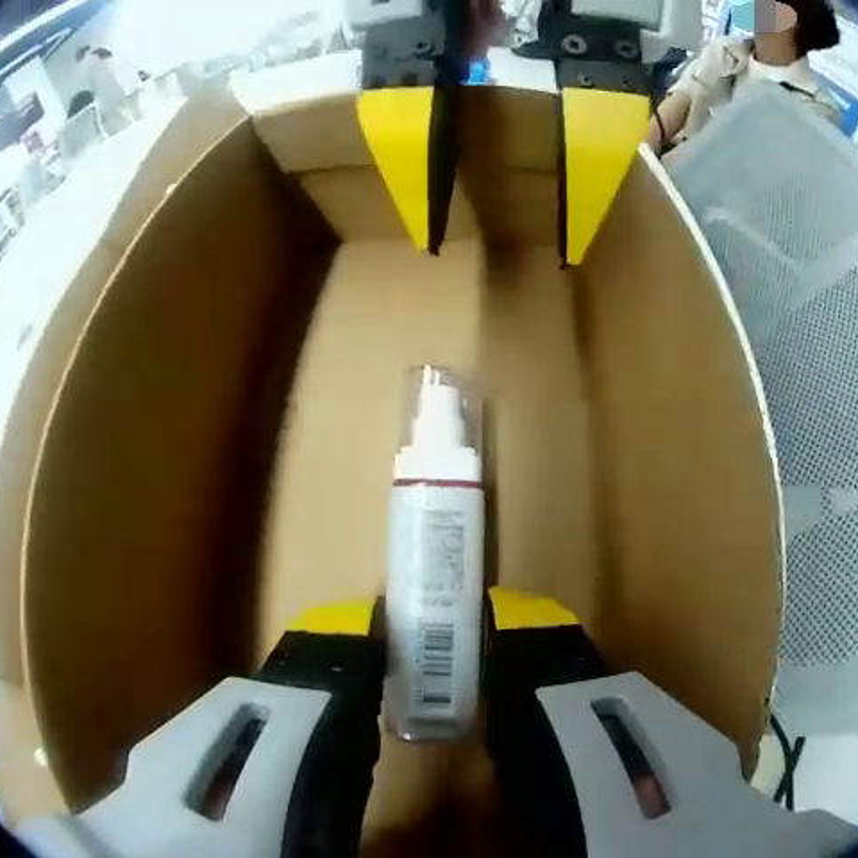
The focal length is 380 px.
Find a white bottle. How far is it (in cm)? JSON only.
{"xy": [433, 594], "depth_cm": 9.7}
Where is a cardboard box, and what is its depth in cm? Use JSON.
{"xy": [211, 487], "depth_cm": 12.3}
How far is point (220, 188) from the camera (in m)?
0.11
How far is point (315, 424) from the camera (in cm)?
14.7
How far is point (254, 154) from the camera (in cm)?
12.2
